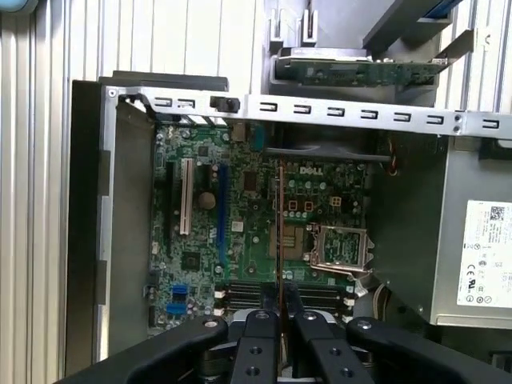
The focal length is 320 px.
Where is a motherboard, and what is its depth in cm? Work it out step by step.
Position in the image: (214, 240)
Edge pixels: (152, 228), (364, 233)
Apparent size = sqrt((364 - 152)^2 + (233 - 228)^2) = 212 px
Real size ≈ 24.3 cm
Depth = focal length * real size / apparent size = 320 * 24.3 / 212 = 36.7 cm
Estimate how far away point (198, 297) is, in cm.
37.7
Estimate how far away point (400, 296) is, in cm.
28.2
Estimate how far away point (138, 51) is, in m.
0.366
